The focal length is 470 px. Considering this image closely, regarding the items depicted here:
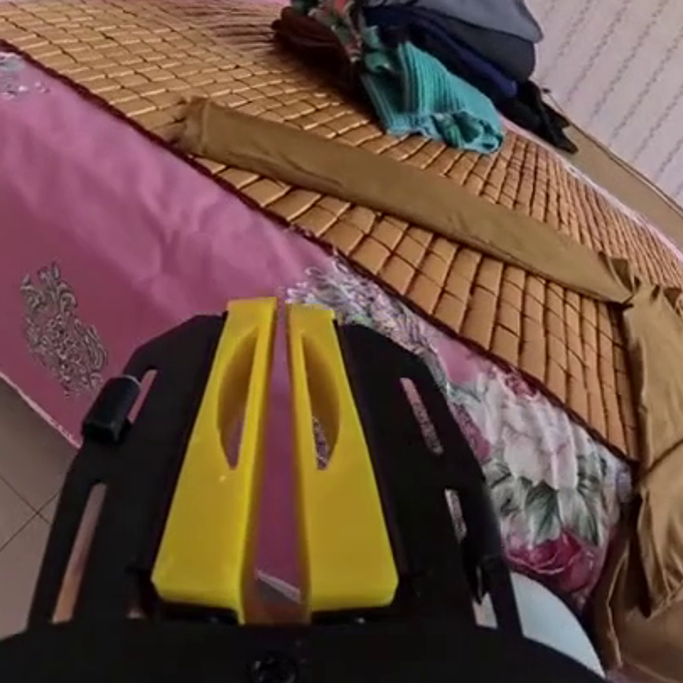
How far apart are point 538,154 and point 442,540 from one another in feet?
3.686

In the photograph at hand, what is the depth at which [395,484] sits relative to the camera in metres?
0.079

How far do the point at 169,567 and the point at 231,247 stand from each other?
1.006 feet

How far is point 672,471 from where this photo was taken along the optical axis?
386 millimetres

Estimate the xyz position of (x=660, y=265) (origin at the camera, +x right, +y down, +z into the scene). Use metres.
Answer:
(0.711, -0.152, 0.918)

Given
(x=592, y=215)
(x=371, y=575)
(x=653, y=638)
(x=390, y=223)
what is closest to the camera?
(x=371, y=575)

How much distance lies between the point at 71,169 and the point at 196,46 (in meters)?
0.384

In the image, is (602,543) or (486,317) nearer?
(602,543)

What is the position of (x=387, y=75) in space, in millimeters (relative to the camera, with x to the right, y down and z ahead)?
(73, -384, 621)

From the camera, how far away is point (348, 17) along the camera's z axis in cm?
61.4

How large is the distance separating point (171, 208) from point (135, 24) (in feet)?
1.492

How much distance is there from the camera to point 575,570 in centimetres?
32.6

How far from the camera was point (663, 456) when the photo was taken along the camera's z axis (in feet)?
1.311

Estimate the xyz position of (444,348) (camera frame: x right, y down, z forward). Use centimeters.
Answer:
(8.0, 0.6, 36.5)

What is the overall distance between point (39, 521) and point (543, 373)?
29.79 inches

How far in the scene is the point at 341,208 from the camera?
0.432 m

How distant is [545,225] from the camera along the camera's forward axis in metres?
0.654

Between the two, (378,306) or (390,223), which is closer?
(378,306)

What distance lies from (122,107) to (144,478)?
17.38 inches

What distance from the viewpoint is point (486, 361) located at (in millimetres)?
376

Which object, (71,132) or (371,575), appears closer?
(371,575)

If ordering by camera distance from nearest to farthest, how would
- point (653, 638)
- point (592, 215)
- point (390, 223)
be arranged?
point (653, 638), point (390, 223), point (592, 215)

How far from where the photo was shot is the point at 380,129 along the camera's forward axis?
2.100 feet
